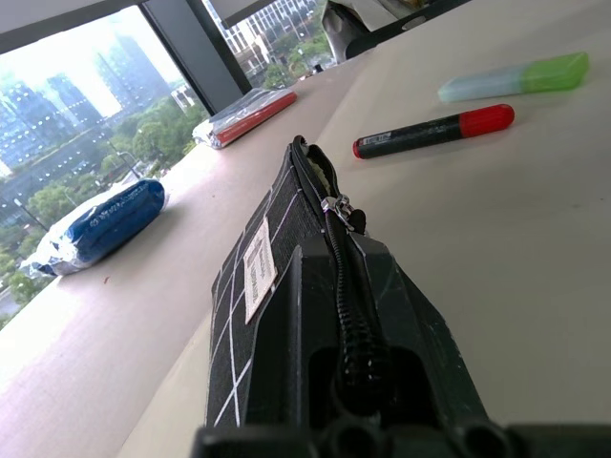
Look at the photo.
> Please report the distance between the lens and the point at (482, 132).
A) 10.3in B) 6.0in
A)
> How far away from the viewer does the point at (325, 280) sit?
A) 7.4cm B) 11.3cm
A)
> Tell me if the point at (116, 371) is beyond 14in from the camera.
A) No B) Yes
A)
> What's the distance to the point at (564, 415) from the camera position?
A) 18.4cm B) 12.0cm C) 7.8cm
B)
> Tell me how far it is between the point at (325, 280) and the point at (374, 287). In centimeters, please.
1.0cm
